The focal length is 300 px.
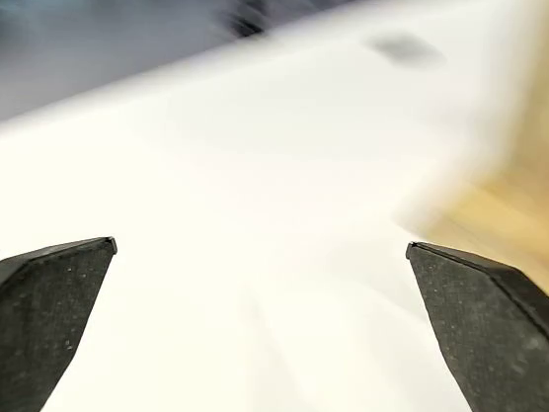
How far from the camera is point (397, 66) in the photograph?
0.311 m

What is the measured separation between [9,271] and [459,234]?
196 millimetres

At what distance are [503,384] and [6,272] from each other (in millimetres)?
105

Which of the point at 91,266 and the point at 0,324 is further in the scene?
the point at 91,266

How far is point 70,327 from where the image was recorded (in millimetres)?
74

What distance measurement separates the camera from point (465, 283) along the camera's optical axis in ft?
0.233

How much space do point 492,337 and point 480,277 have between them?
13mm

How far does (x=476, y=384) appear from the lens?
66mm

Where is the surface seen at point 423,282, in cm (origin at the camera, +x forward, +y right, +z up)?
(8.9, 4.4, -2.3)

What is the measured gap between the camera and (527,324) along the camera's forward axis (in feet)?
0.178

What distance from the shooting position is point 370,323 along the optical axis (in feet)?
0.497

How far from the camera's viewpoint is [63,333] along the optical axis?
0.234ft

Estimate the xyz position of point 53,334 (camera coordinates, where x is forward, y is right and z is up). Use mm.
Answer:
(68, -52, -30)

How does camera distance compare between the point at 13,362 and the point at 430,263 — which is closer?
the point at 13,362

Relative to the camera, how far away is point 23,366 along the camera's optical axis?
0.058 meters

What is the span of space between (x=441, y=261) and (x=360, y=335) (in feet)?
0.280

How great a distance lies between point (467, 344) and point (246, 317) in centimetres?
11.7

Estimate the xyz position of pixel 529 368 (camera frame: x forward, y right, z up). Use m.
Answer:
(0.053, 0.047, -0.030)

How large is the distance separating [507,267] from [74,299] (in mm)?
105

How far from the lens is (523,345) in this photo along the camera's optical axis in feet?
0.179

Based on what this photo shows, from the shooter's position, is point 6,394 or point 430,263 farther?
point 430,263
